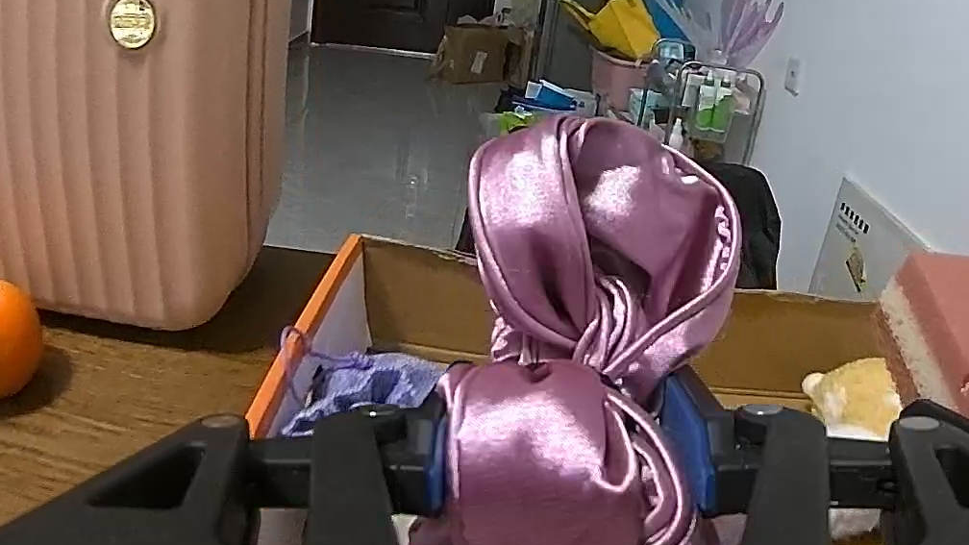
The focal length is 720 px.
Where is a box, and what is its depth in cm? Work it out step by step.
Position in the image: (472, 54)
Edges: (436, 53), (507, 53)
Size in pixels = 507 - 436 = 71 px
Actual size ≈ 40.4 cm
Depth = focal length * actual size / size in pixels = 720 * 40.4 / 71 = 409.7 cm
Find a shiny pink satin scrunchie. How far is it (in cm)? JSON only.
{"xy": [606, 240], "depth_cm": 15.5}
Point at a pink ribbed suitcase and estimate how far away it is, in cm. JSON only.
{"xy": [56, 67], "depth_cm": 27.1}
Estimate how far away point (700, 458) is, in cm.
11.3
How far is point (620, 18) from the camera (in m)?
2.470
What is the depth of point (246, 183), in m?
0.354
